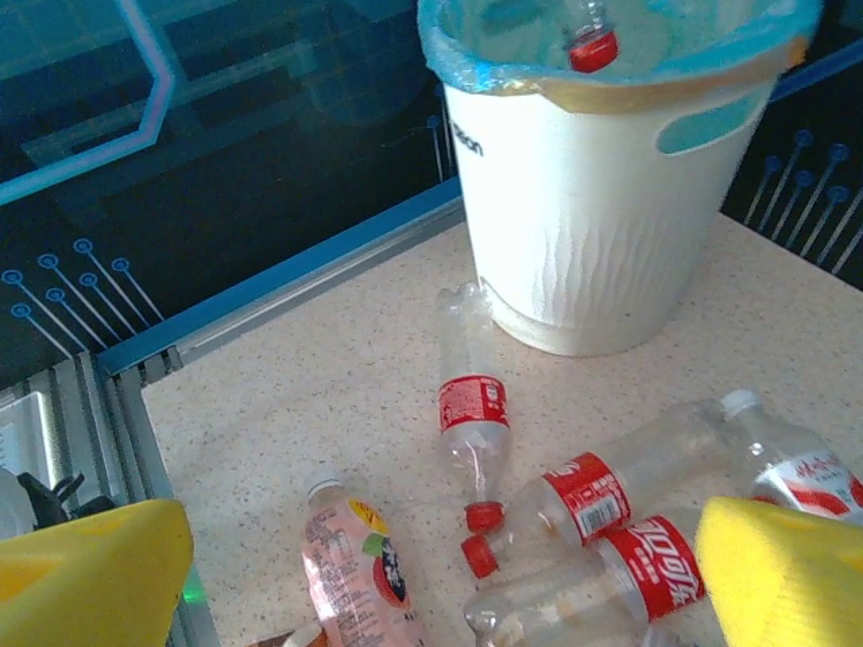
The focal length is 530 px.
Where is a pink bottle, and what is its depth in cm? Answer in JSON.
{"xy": [358, 589], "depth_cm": 36.9}
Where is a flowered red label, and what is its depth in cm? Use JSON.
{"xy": [472, 398], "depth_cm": 46.3}
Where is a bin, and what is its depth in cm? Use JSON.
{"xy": [598, 175], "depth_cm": 35.5}
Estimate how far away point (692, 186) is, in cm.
37.6
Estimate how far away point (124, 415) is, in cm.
58.6
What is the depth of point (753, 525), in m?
0.078
